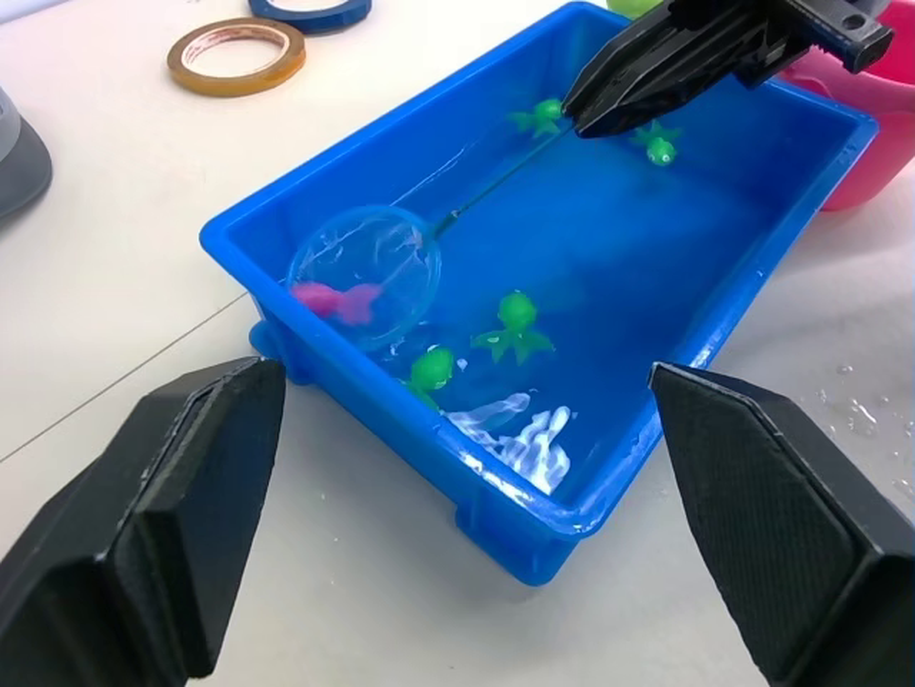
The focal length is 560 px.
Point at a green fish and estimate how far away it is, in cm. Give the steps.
Pixel: (516, 308)
Edges: (478, 347), (535, 320)
Apparent size = √((535 − 478)² + (347 − 320)²) = 63 px
Physical size ≈ 3.1 cm
Depth = focal length × physical size ÷ apparent size = 560 × 3.1 ÷ 63 = 27.6 cm
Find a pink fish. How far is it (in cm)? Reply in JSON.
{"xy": [325, 301], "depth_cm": 25.5}
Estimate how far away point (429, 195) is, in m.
0.32
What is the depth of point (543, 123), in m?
0.37
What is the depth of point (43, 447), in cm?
26.2
